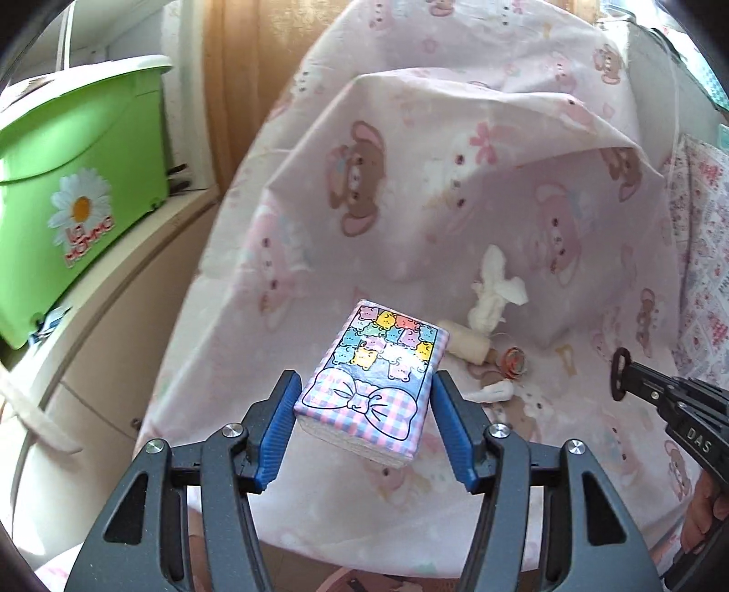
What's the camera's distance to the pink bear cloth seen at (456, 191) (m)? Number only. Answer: 0.173
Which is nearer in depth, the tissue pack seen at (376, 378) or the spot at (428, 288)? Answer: tissue pack seen at (376, 378)
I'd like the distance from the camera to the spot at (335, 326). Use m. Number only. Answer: 0.221
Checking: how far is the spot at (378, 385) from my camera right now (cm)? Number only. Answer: 10.9
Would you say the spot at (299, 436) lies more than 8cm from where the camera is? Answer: yes
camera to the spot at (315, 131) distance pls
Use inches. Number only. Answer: 7.5
